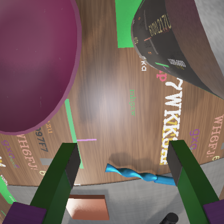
1. how far away is the tile located at [87, 207] from the camera in this shot
I need it in cm. No need to be exact. Use a full sentence.
The range from the camera to the tile located at [87, 207] is 18 cm.
2. Please tell me the depth of the bowl located at [17, 51] as seen from the camera. I need it in cm. No need to be exact. Use a full sentence.
By my estimate, the bowl located at [17, 51] is 12 cm from the camera.
3. Based on this photo, what's the distance between the tile located at [87, 207] and pixel [219, 147]? I need it in cm. No need to be exact. Tell me briefly.
Straight-line distance, the tile located at [87, 207] to pixel [219, 147]: 19 cm.
4. If you measured from the camera, how much farther would pixel [25, 188] be than pixel [88, 37]? I need it in cm. No need to be exact. Use a full sentence.
Seen from the camera, pixel [25, 188] lies further off than pixel [88, 37] by about 7 cm.
5. What depth does the camera see pixel [10, 162] at? I need it in cm. No need to be exact. Tell me briefly.
The scene depth at pixel [10, 162] is 17 cm.
6. need distance the bowl located at [17, 51] to pixel [105, 20]
I need it in cm. No need to be exact. Use a full sentence.
The vector from the bowl located at [17, 51] to pixel [105, 20] has a length of 8 cm.
7. I need to know which of pixel [105, 20] and pixel [212, 183] is farther from the camera. Use a full sentence.
Between pixel [105, 20] and pixel [212, 183], the object deeper in the scene is pixel [212, 183].
